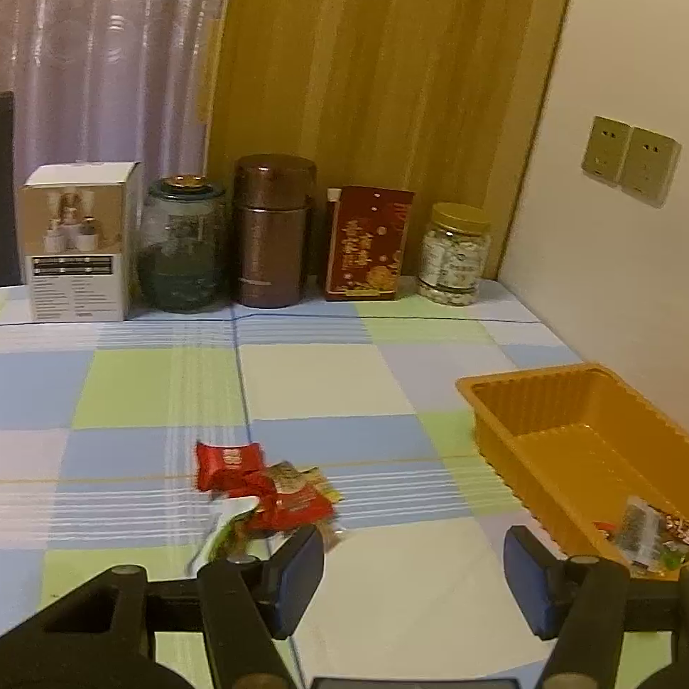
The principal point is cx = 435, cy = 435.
Operator: quick one: x, y, z of the brown canister from the camera in centimeters? axes x right, y down, z forward.
Robot: (-17.9, -22.6, 64.0)
Operator: Report the vector from the camera to the yellow-lidded jar as three numbers in centimeters, with axes x right, y down, z forward.
Robot: (6.2, -22.3, 75.3)
